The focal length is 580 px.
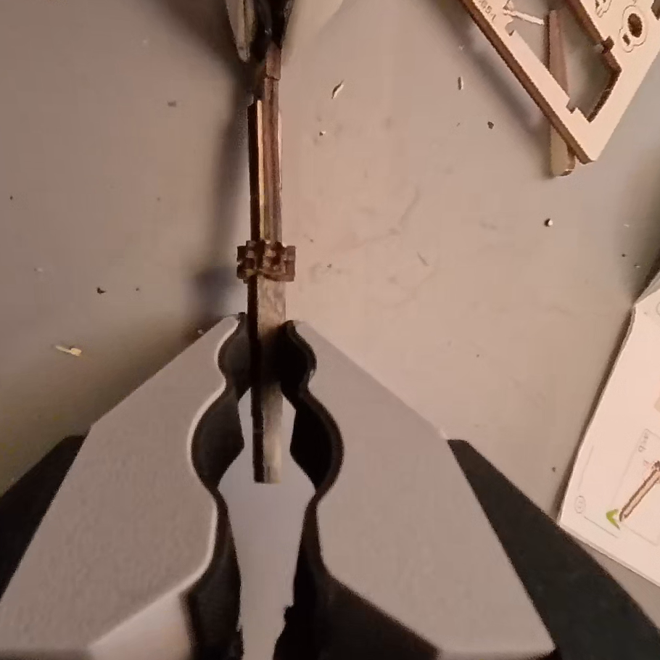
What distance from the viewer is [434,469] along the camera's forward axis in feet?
0.290

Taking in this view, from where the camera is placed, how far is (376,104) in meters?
0.178

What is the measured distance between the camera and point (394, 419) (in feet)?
0.323

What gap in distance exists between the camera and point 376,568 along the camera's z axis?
71 mm

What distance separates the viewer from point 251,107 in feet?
0.488

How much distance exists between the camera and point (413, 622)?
0.065 m

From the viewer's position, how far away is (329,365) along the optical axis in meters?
0.112

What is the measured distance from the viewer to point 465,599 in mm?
69
